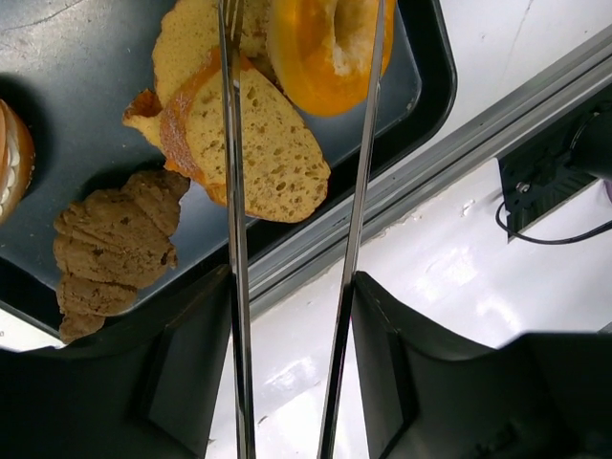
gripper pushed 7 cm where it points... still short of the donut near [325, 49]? yes
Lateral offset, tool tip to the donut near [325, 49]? 1.5 cm to the right
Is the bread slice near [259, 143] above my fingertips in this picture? yes
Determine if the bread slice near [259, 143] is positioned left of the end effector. yes
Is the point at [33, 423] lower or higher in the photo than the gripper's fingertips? lower
